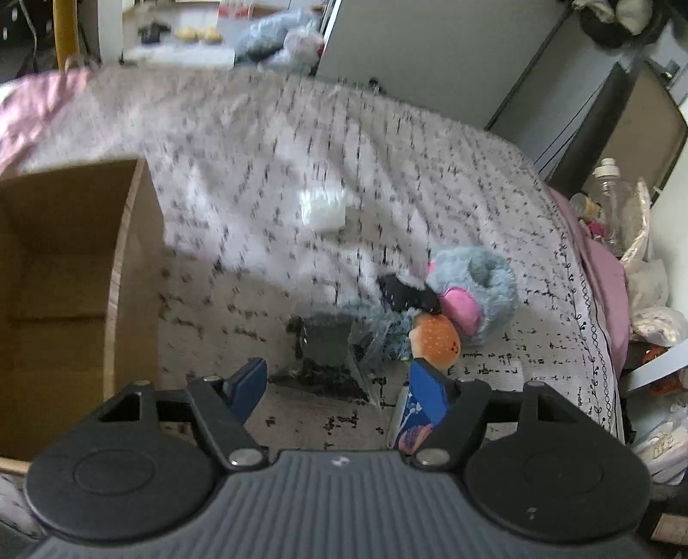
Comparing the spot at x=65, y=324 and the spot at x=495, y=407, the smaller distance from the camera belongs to the spot at x=495, y=407.
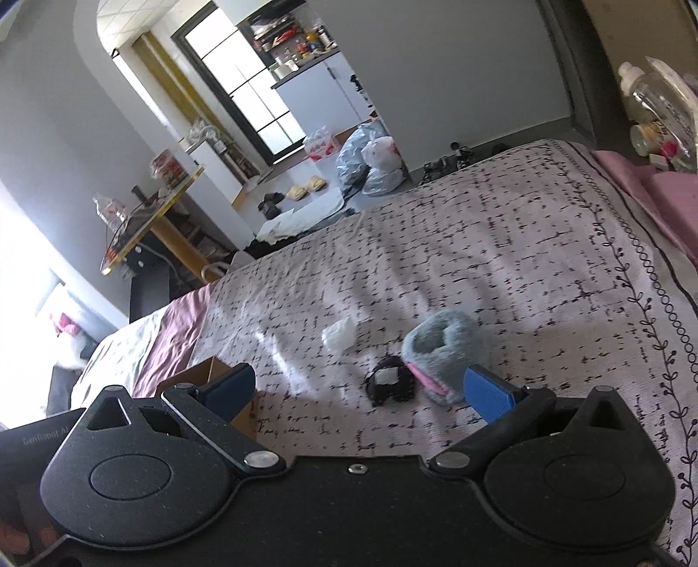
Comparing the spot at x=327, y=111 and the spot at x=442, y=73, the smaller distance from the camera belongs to the spot at x=442, y=73.
